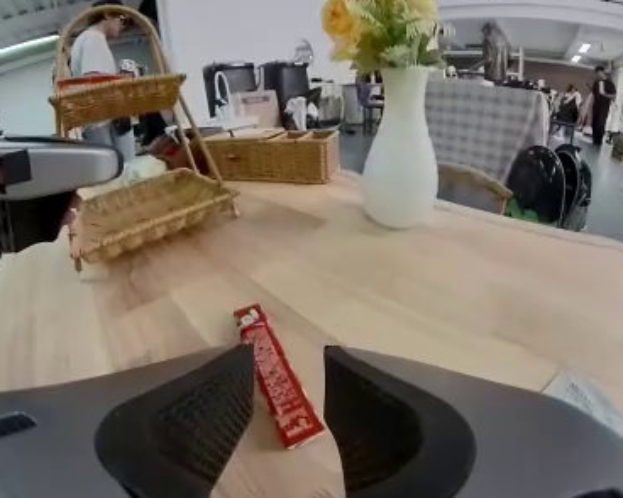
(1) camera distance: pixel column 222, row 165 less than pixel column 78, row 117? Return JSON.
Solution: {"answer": false}
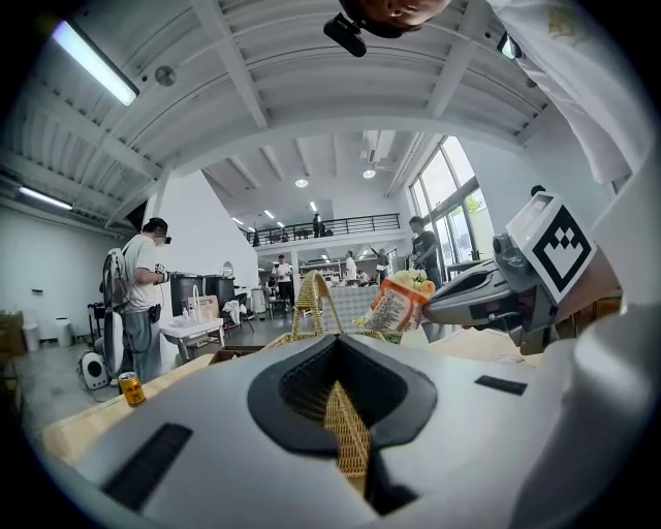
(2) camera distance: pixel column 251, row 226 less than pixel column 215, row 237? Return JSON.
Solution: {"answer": false}
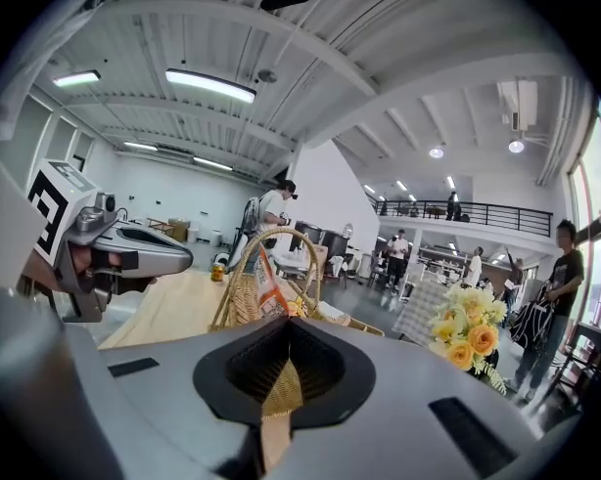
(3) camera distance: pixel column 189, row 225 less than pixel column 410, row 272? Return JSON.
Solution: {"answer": false}
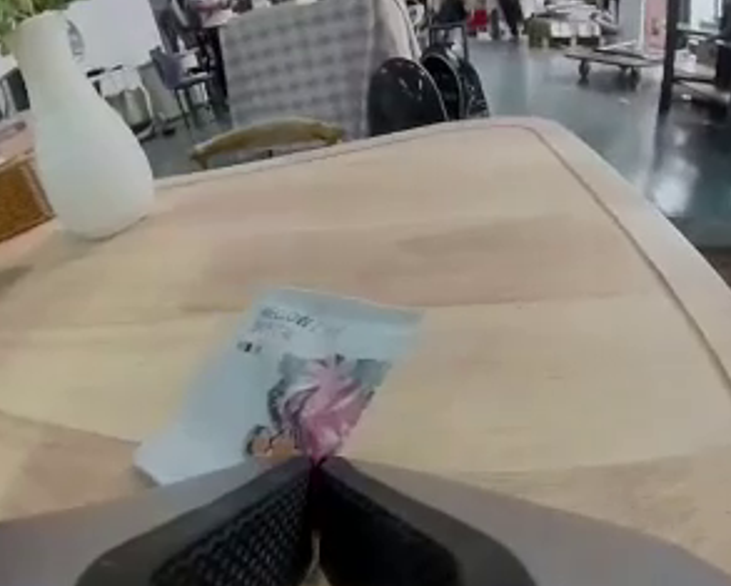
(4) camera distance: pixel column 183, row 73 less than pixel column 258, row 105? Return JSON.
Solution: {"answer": false}
